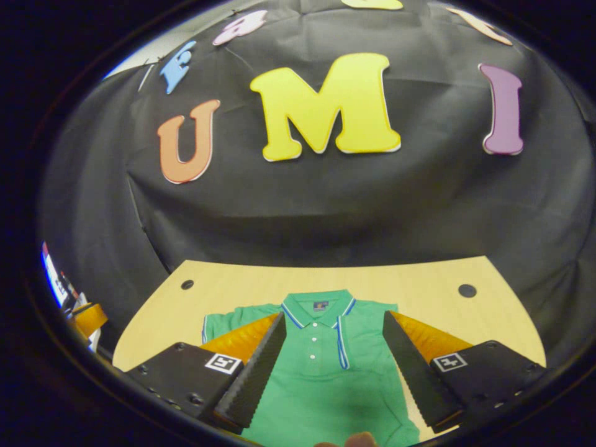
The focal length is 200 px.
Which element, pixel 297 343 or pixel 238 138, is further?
pixel 238 138

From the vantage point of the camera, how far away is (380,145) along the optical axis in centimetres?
38.8

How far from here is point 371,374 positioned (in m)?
0.23

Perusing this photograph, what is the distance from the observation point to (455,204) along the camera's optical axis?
39.1 centimetres

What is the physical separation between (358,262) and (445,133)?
0.47 metres

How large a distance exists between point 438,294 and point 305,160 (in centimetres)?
50.1

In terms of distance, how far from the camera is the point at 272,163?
0.49 metres

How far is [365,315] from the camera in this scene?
1.221 feet

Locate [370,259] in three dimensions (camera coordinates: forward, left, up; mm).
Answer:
(555, -212, -120)

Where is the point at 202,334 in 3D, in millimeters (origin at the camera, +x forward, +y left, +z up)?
(370, 247, -293)

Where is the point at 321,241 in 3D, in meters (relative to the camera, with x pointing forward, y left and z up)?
(0.569, -0.066, -0.058)

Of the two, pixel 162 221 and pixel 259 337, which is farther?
pixel 162 221

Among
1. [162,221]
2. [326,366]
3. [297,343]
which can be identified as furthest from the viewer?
[162,221]

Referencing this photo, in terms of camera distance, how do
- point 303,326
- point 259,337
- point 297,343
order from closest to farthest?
point 259,337, point 297,343, point 303,326

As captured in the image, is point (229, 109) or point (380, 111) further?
point (229, 109)

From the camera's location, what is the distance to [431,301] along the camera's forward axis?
1.165 feet

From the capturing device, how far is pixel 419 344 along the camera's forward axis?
0.07 meters

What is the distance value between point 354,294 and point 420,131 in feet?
1.53

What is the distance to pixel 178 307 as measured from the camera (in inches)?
18.34

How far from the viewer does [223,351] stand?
8.3 centimetres

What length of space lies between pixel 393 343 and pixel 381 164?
416 millimetres

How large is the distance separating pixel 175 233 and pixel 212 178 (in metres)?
0.41

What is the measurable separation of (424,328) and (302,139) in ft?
1.54
